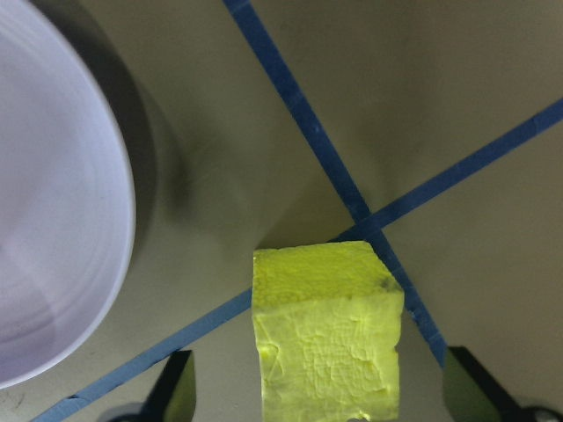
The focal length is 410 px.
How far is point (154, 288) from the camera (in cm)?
21.2
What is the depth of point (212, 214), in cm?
20.4
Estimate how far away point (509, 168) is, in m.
0.21
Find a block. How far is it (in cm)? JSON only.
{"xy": [327, 301], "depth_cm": 15.6}
